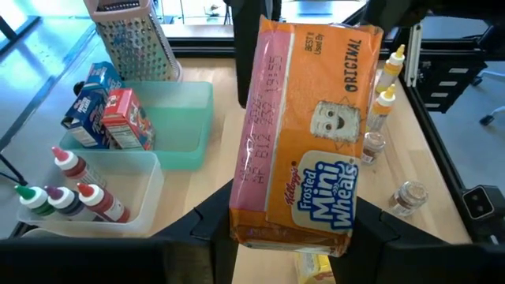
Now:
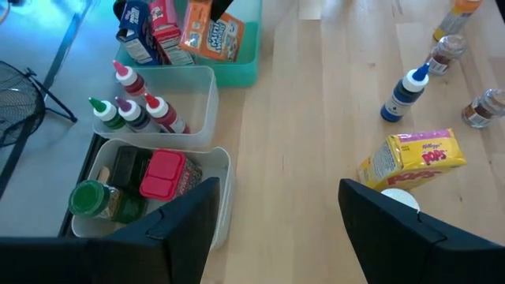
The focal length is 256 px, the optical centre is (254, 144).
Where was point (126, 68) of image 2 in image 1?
[67, 153]
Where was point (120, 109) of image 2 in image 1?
[49, 197]
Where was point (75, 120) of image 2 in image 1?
[24, 184]
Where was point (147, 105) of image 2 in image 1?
[80, 193]
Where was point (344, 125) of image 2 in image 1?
hidden
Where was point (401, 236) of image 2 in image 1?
on the gripper
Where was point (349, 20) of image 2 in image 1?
hidden
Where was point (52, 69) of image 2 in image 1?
[11, 130]
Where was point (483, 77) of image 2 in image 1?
[404, 168]
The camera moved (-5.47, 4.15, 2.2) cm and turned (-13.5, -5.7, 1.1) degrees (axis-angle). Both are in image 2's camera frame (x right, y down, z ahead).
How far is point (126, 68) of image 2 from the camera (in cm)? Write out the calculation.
In image 1: (67, 153)
Lens distortion: small
Corrected for the turn = (67, 153) rotated by (13.5, 5.7, -1.1) degrees = (100, 97)
Disparity in y = 97 - 68 = 29 px
Pixels from centre = 97 - 144 = -47 px
Depth = (focal length * move down - pixels from centre * move ahead) / disparity = (256 * 4.15 - (-47) * 2.2) / 29 = (1062.4 - (-103.4)) / 29 = 1165.8 / 29 = 40.2 cm
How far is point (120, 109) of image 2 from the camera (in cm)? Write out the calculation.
In image 1: (49, 197)
Lens distortion: small
Corrected for the turn = (49, 197) rotated by (13.5, 5.7, -1.1) degrees = (92, 138)
Disparity in y = 138 - 109 = 29 px
Pixels from centre = 138 - 144 = -6 px
Depth = (focal length * move down - pixels from centre * move ahead) / disparity = (256 * 4.15 - (-6) * 2.2) / 29 = (1062.4 - (-13.2)) / 29 = 1075.6 / 29 = 37.1 cm
